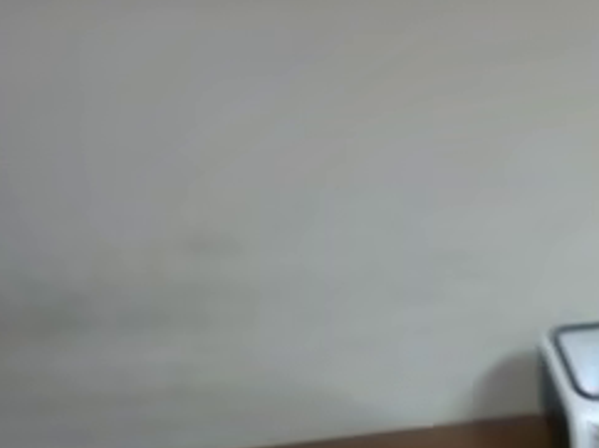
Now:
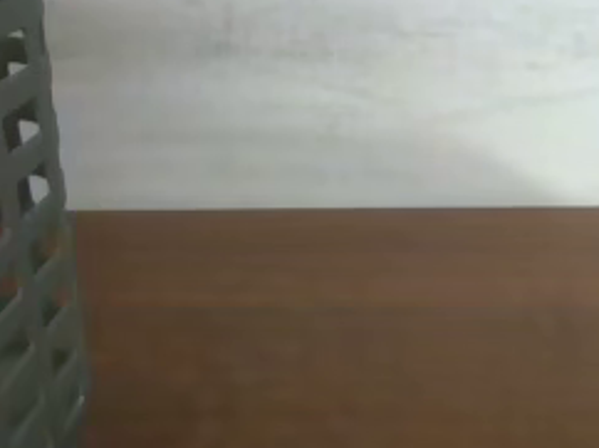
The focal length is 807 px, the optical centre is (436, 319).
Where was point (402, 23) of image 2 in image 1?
[233, 284]
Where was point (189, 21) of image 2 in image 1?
[27, 300]
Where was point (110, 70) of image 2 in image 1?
out of view
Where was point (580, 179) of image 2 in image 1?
[415, 402]
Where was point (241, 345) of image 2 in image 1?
out of view
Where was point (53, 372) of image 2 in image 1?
out of view
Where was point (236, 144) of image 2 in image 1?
[81, 407]
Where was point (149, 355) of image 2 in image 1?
out of view
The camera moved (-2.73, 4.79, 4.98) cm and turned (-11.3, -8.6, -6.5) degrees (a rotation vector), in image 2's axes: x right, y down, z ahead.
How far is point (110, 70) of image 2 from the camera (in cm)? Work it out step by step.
In image 1: out of view, so can't triangulate
Depth ~ 58.5 cm
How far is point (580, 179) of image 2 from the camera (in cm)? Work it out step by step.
In image 1: (415, 402)
Lens distortion: small
Without the rotation = (415, 402) rotated by (11.3, 8.6, 6.5) degrees = (537, 246)
Shift in y = 246 - 179 = 67 px
Pixels from centre = 246 - 319 = -73 px
Depth = (focal length * move down - pixels from centre * move ahead) / shift = (807 * 4.79 - (-73) * 4.98) / 67 = (3865.53 - (-363.54)) / 67 = 4229.07 / 67 = 63.1 cm
